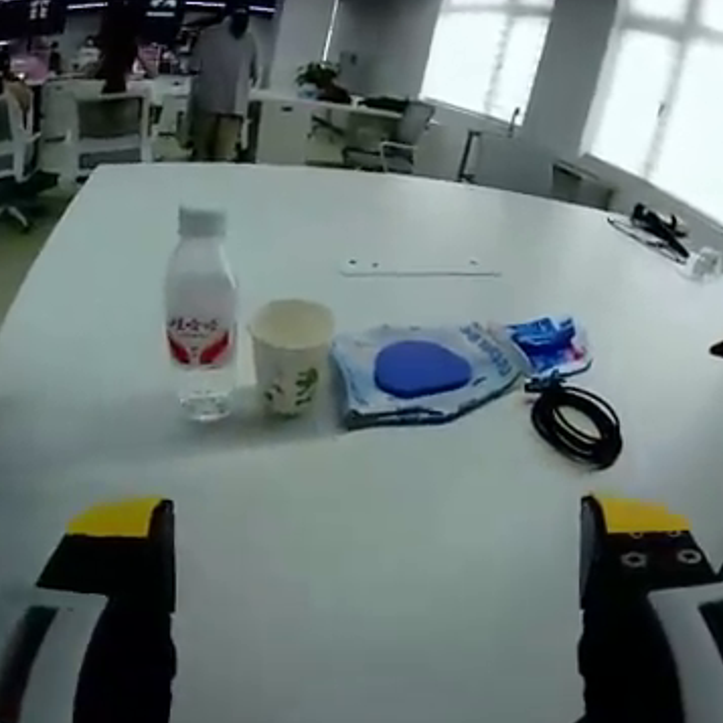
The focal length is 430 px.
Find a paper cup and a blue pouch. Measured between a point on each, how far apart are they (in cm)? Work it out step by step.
Paper cup: at (292, 357), depth ≈ 30.6 cm
Blue pouch: at (422, 371), depth ≈ 42.3 cm
Offset in the image plane ≈ 10.9 cm
Depth offset = 42.3 - 30.6 = 11.7 cm
Straight-line distance = sqrt(offset in the image plane^2 + depth offset^2) = sqrt(10.9^2 + 11.7^2) = 16.0 cm
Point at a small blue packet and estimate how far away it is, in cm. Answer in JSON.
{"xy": [549, 341], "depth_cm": 51.2}
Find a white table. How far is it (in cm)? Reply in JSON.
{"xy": [385, 584], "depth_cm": 24.0}
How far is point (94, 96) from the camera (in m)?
1.568
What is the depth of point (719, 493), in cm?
34.6
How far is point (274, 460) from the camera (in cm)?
30.9
